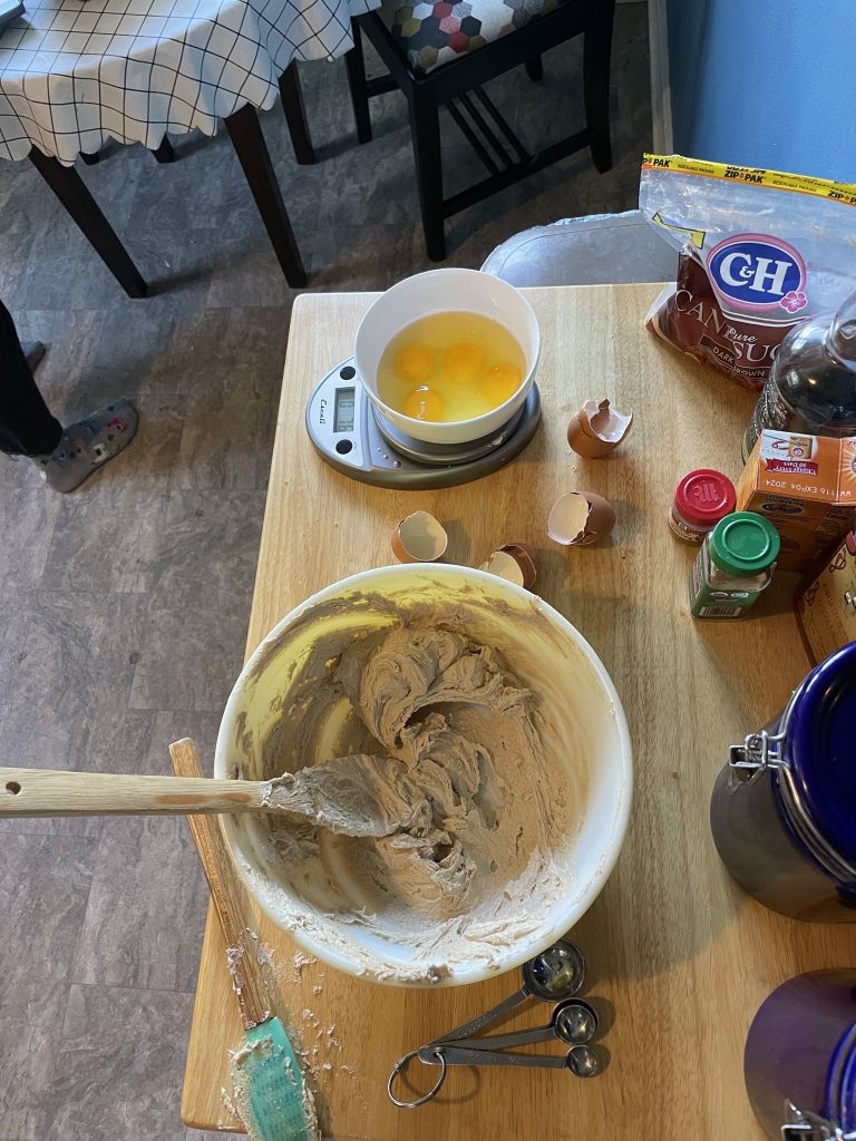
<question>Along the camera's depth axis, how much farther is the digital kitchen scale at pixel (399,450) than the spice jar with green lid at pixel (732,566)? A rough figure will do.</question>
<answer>It's 0.15 m farther away.</answer>
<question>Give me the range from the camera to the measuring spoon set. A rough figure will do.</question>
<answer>That's 0.65 m.</answer>
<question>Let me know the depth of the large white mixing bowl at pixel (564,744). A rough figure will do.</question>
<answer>Around 0.70 m.</answer>
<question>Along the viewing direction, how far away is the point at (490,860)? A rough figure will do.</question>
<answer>Somewhere near 0.69 m.</answer>
